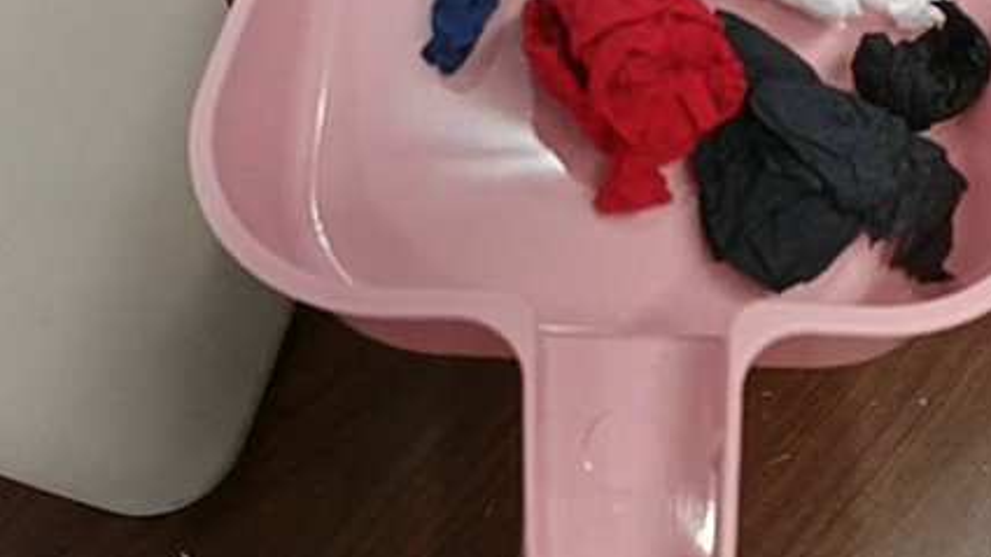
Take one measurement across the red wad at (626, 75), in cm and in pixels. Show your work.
Real size: about 3.0 cm
Edge pixels: (563, 106), (724, 30)
Apparent size = sqrt((724 - 563)^2 + (106 - 30)^2) = 178 px
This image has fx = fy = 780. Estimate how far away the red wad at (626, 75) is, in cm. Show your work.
Distance from the camera = focal length * real size / apparent size = 780 * 3.0 / 178 = 13.1 cm
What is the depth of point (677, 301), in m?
0.128
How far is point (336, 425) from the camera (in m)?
0.288
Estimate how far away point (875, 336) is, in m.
0.096
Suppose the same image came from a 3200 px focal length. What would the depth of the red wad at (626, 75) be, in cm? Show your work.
Distance from the camera = focal length * real size / apparent size = 3200 * 3.0 / 178 = 53.9 cm
